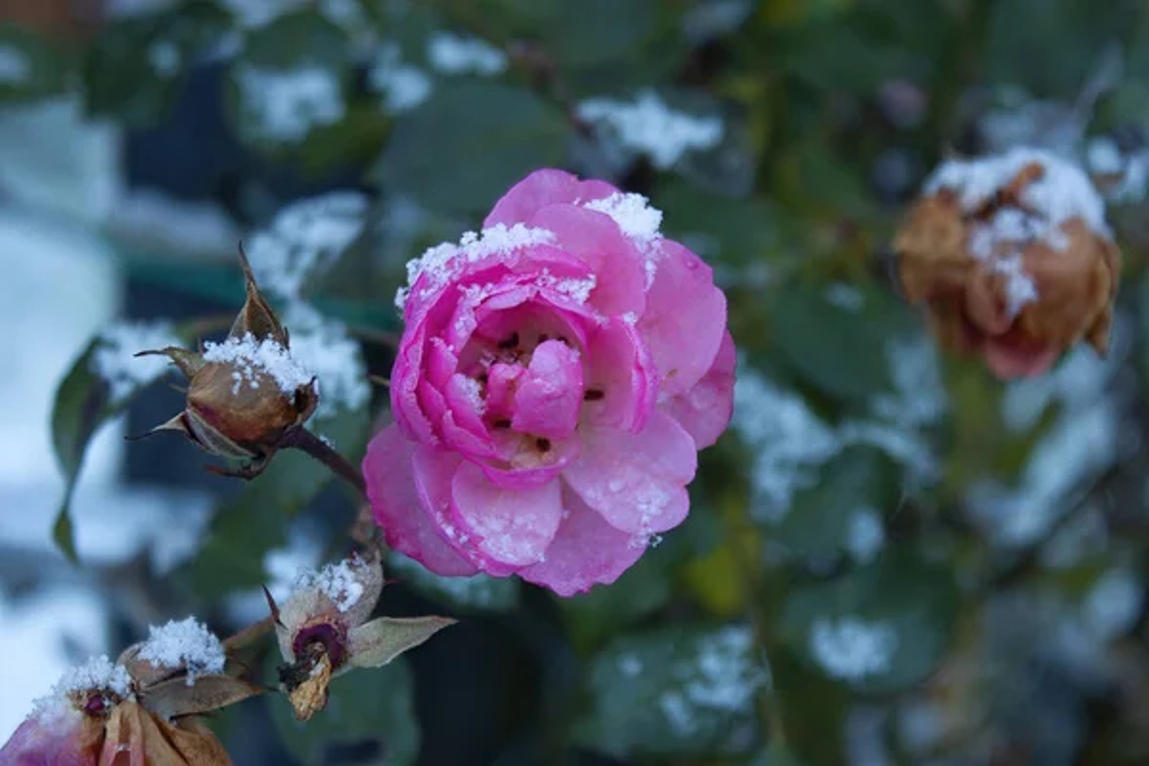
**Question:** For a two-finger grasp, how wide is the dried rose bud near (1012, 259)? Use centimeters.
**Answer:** 4.5 centimetres.

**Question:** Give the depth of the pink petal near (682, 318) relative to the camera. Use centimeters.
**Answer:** 27.5 centimetres.

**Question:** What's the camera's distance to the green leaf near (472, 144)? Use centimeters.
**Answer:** 36.8 centimetres.

